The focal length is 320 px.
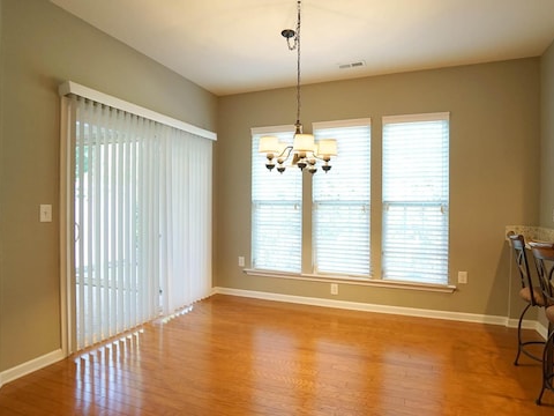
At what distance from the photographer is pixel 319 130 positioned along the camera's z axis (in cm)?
411

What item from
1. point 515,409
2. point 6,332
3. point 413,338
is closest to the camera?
point 515,409

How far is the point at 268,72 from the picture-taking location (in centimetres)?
387

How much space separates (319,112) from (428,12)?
1.73 m

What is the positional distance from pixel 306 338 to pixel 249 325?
26.4 inches

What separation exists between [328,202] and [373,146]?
2.90ft

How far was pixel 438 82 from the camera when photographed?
3593mm

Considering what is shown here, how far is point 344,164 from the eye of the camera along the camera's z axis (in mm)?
4000

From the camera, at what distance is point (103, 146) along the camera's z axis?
300 centimetres

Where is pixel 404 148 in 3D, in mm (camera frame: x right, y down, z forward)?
(1502, -697, 3716)

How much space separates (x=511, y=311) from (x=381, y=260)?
4.68 ft

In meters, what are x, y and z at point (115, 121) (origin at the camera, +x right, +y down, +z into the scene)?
(-1.51, -0.81, 3.13)

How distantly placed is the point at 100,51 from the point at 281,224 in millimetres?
2698

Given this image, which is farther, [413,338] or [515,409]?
[413,338]

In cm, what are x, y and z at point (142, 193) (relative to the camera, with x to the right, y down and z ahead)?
(-138, -15, 342)

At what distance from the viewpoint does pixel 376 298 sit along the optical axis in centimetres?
386

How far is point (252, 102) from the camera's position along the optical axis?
4528 millimetres

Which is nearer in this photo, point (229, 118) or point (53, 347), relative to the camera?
point (53, 347)

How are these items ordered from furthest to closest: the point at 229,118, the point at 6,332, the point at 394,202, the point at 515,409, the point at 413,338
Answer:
the point at 229,118 → the point at 394,202 → the point at 413,338 → the point at 6,332 → the point at 515,409

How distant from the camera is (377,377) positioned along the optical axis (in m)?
2.36

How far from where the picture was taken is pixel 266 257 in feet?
14.7

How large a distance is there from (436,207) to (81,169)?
358 cm
